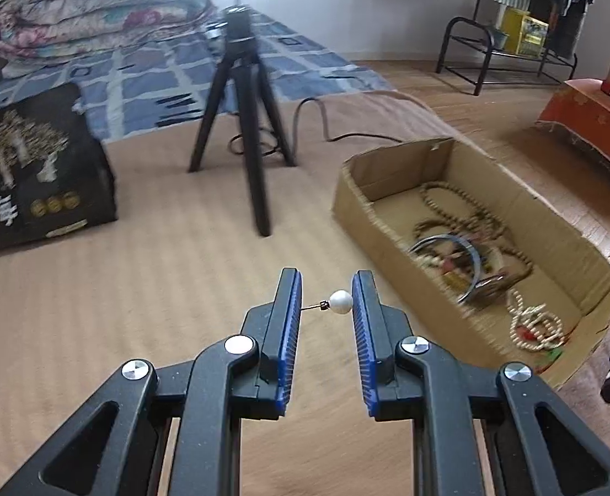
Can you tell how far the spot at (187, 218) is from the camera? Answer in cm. 33.4
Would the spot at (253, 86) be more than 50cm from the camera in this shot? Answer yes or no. no
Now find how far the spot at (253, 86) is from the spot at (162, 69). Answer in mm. 533
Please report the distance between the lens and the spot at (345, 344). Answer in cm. 25.6
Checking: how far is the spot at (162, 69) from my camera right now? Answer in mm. 645
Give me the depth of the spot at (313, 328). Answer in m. 0.264
